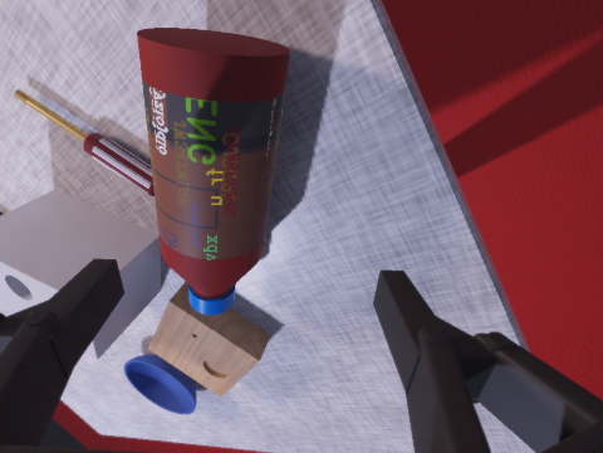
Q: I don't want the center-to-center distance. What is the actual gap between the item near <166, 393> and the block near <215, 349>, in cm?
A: 2.3
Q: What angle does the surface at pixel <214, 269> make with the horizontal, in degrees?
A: 29
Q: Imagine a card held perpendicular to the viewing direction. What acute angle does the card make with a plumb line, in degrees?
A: 54
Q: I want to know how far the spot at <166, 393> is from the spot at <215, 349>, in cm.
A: 16.9
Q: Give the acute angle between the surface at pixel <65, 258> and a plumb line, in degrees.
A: 0
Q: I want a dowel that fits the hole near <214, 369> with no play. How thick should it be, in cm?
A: 2.3
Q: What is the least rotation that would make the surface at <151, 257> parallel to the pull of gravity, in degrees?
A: 0
